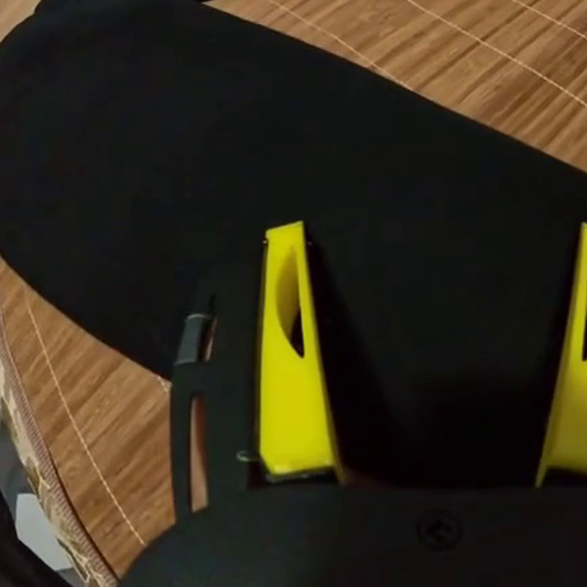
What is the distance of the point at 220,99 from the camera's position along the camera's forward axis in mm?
247

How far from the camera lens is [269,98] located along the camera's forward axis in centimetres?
23.5

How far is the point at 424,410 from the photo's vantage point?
16.6cm

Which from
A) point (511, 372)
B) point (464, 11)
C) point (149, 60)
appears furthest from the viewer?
point (149, 60)

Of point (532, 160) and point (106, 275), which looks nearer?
point (532, 160)

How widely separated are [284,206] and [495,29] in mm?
196

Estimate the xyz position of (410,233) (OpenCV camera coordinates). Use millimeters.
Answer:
(59, -30, 187)

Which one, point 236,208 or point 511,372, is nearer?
point 511,372

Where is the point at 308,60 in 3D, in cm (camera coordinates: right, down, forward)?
(0.1, -15.7, 23.6)

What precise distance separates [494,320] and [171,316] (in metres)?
0.17

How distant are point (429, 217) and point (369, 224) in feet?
0.10

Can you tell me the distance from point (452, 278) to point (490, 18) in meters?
0.20

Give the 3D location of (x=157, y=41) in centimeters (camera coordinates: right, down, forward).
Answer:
(-13.5, -20.4, 28.9)

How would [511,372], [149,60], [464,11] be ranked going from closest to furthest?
[511,372] → [464,11] → [149,60]

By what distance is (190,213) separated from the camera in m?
0.23

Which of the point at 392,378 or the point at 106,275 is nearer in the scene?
the point at 392,378

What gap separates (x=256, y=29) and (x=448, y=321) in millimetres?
257

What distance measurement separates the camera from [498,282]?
0.17 m

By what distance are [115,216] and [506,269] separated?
0.24 meters

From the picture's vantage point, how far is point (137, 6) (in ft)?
1.05

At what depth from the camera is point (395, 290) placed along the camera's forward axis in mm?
183

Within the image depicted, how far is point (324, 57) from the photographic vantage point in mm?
233

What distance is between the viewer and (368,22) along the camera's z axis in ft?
0.78
